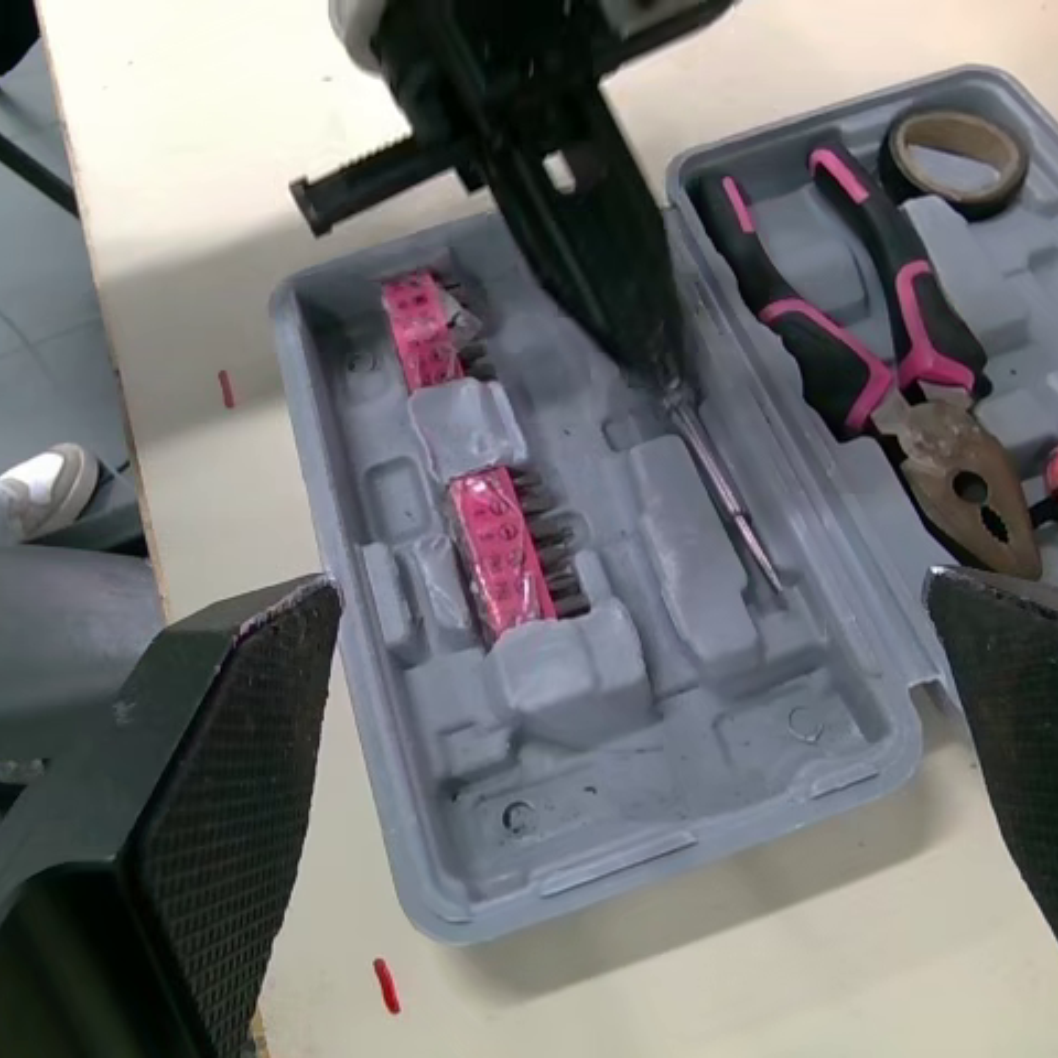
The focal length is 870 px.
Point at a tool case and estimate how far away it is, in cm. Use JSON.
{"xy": [560, 765], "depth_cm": 20.0}
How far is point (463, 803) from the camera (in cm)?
20.0
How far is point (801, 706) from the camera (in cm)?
19.7
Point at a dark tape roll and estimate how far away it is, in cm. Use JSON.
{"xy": [962, 133], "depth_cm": 27.9}
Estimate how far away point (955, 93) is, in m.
0.281
